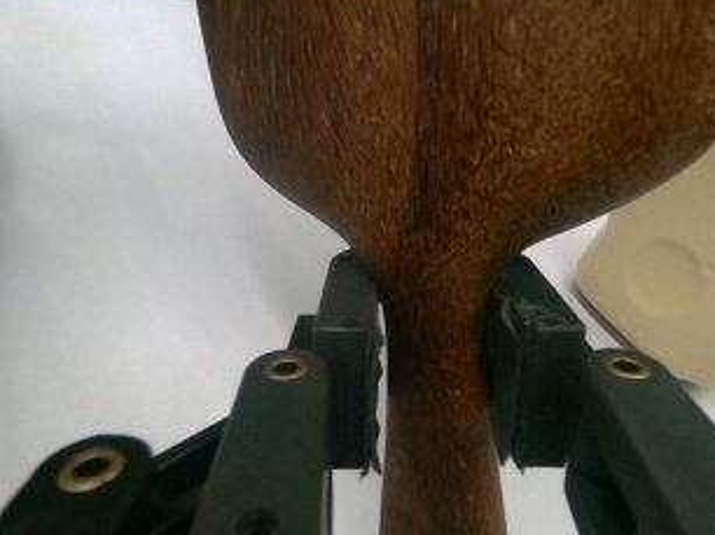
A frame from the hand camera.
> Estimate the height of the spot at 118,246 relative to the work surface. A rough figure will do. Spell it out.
zero centimetres
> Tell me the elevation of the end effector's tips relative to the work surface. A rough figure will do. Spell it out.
eight centimetres
